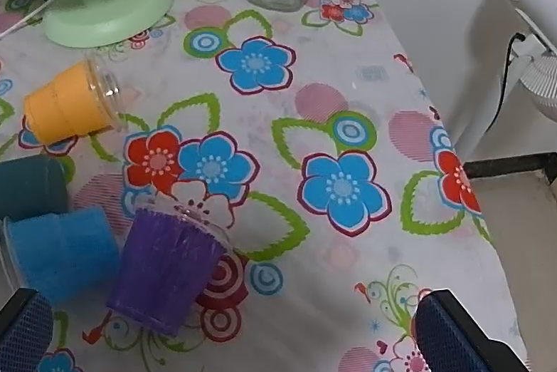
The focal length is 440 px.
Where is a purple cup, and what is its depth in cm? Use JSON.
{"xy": [170, 268], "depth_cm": 27.2}
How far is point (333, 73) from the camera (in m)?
0.454
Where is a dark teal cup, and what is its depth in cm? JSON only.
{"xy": [3, 199], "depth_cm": 31.1}
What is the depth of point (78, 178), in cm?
38.2
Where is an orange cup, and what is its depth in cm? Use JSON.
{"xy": [74, 105], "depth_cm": 36.6}
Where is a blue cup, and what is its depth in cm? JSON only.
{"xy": [59, 251], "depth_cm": 27.8}
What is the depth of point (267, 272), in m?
0.324
